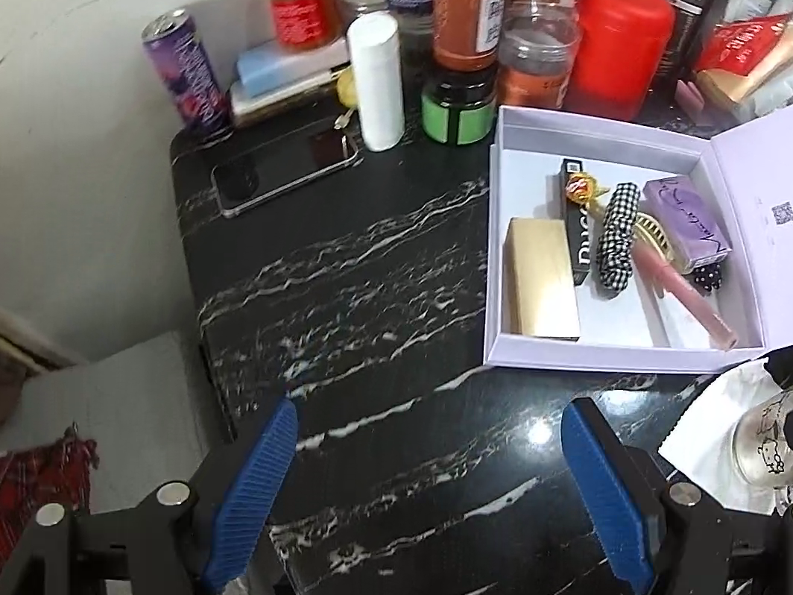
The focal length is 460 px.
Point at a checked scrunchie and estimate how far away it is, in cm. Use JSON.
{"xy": [617, 238], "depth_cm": 34.6}
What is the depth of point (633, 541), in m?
0.07
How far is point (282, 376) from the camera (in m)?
0.34
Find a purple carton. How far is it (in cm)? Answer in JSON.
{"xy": [688, 221], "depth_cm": 35.0}
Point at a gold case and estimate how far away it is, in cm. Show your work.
Pixel: (542, 277)
Opposite edges: (504, 278), (572, 279)
Apparent size = √((572 - 504)² + (279 - 278)²) = 68 px
True size ≈ 5.2 cm
Distance from the camera = focal length × true size / apparent size = 460 × 5.2 / 68 = 35.2 cm
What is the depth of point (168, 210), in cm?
56.6
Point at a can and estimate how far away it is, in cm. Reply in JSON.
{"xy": [186, 71], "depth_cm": 37.8}
